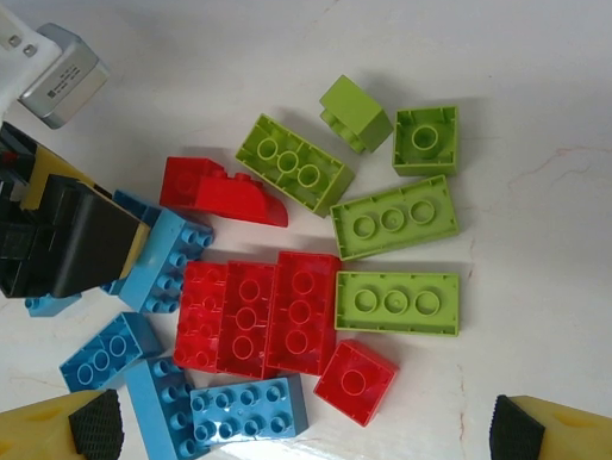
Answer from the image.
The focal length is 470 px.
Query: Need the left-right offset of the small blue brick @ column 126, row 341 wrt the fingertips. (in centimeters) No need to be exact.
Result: 11 to the left
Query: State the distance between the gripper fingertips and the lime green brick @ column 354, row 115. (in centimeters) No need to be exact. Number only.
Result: 19
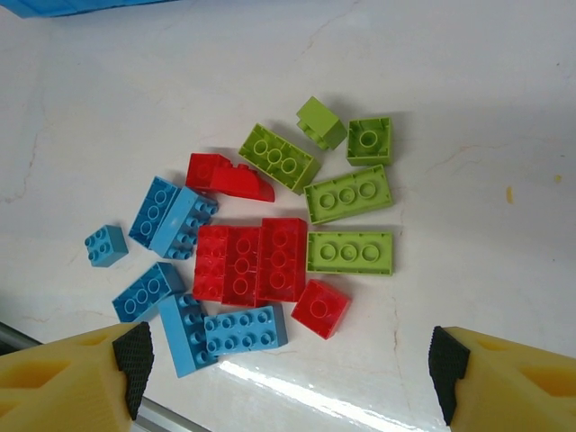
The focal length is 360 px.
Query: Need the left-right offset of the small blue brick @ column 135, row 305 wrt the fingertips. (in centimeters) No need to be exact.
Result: 14 to the left
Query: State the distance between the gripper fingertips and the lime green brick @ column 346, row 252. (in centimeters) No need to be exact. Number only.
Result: 18
